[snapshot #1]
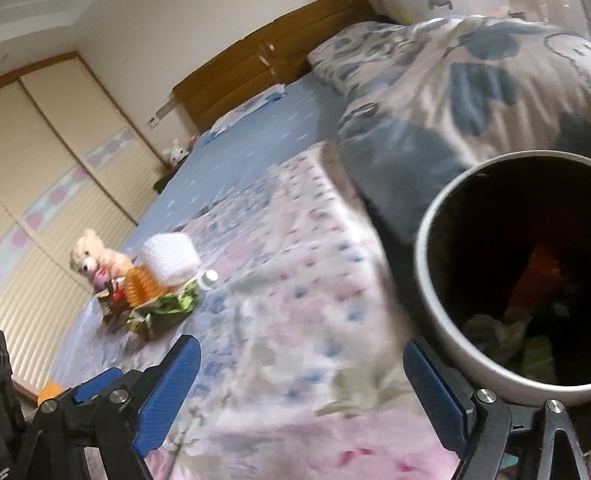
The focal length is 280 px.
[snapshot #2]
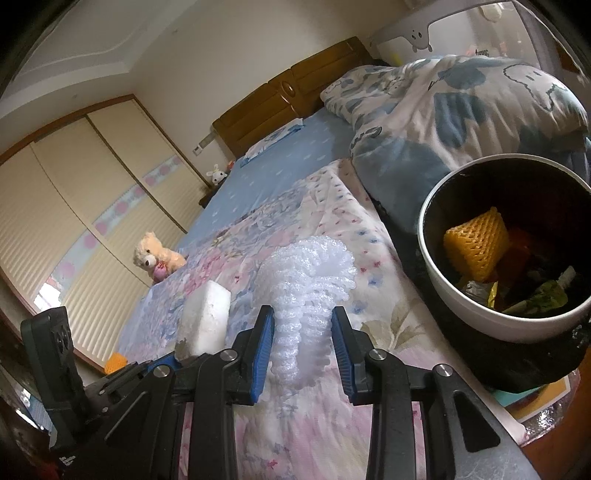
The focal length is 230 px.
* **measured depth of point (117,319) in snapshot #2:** 1.167 m
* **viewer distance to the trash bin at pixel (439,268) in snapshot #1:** 0.194 m
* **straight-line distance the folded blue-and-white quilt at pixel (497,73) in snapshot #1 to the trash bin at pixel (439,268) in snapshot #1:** 0.297 m
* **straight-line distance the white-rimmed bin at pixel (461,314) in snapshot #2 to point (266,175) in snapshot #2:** 1.114 m
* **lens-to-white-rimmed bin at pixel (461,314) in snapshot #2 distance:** 0.125 m
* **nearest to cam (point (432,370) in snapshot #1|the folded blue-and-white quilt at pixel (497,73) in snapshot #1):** point (432,370) in snapshot #1
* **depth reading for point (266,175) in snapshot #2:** 1.108 m
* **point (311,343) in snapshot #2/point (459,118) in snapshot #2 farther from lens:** point (459,118) in snapshot #2
